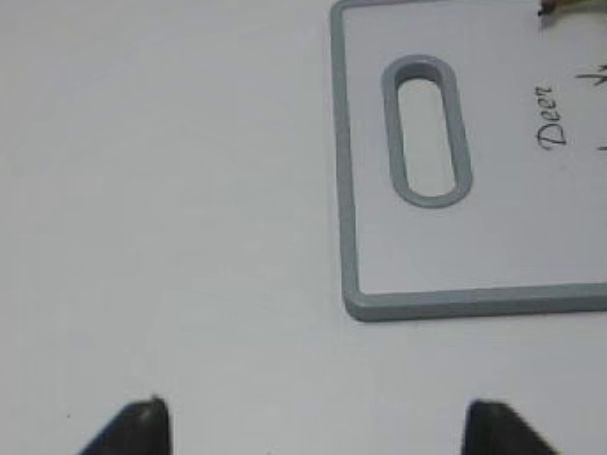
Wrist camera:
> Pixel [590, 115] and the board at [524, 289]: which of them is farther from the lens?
Pixel [590, 115]
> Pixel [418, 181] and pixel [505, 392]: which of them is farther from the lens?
Pixel [418, 181]
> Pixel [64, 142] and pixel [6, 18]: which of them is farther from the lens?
Pixel [6, 18]
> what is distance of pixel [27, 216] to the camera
17.8 inches
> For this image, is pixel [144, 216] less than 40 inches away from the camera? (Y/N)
Y
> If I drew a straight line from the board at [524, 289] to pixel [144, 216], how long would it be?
7.6 inches
